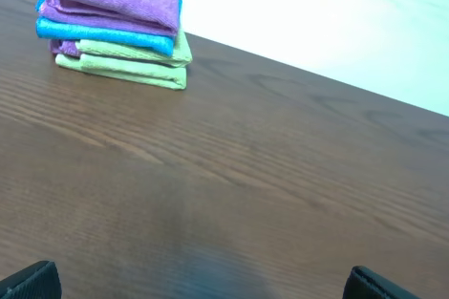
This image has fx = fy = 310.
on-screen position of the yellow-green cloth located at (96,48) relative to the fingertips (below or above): Above.
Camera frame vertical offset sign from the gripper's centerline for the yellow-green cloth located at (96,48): Up.
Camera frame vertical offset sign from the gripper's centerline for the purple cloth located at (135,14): Up.
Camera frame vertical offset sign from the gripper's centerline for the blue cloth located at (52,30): Up.
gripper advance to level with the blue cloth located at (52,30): 31.4 centimeters.
